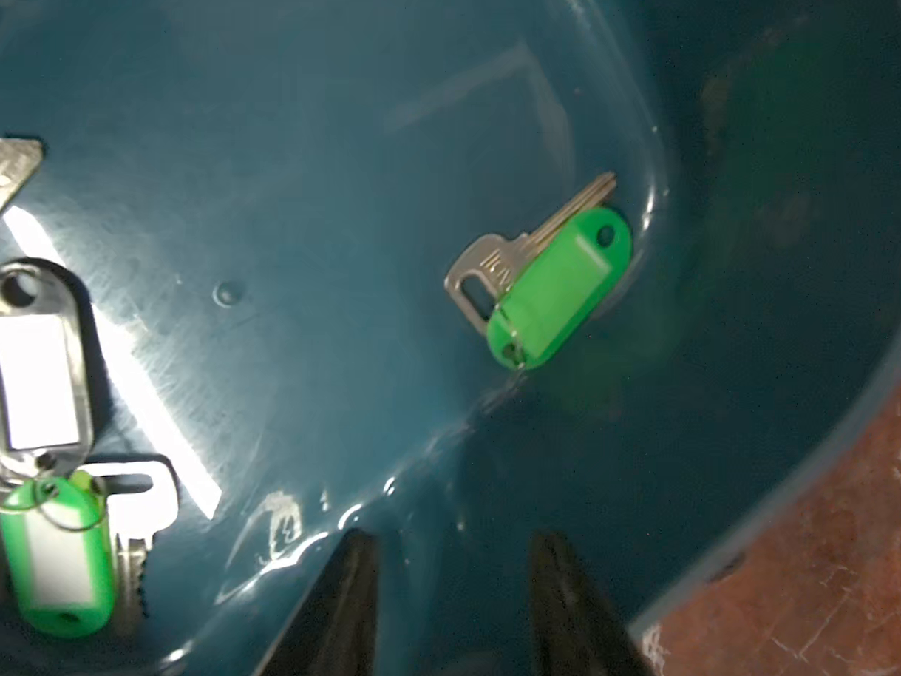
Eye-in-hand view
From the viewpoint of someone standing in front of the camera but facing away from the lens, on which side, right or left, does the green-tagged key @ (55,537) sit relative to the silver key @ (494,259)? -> Left
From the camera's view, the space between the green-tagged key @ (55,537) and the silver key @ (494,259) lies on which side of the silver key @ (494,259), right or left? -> Left
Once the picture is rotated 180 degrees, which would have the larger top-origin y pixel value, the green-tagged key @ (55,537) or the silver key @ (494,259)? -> The silver key
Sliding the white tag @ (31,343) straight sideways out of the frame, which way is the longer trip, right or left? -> Right
